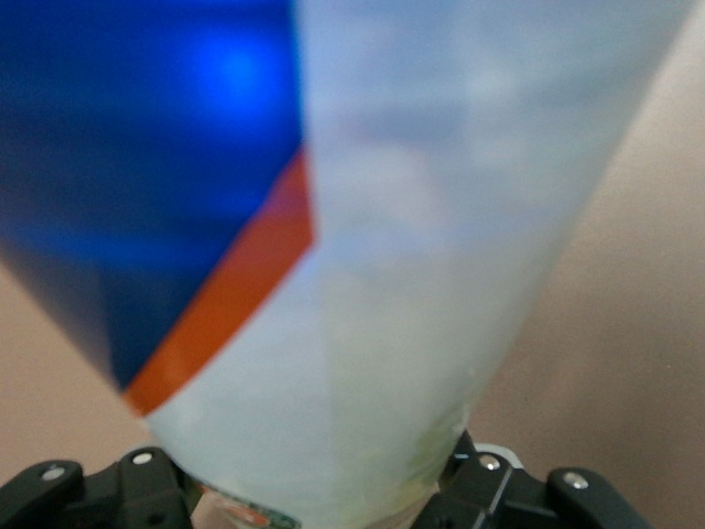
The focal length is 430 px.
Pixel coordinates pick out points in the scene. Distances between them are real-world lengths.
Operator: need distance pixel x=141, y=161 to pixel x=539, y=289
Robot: 0.227 m
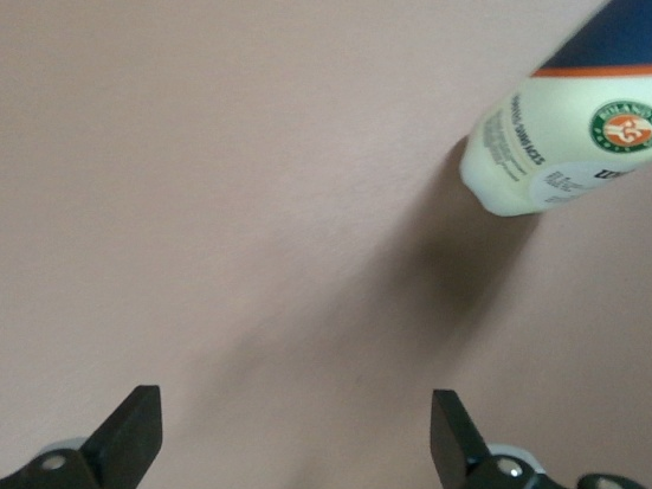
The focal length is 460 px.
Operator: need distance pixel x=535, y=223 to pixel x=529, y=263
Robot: 0.029 m
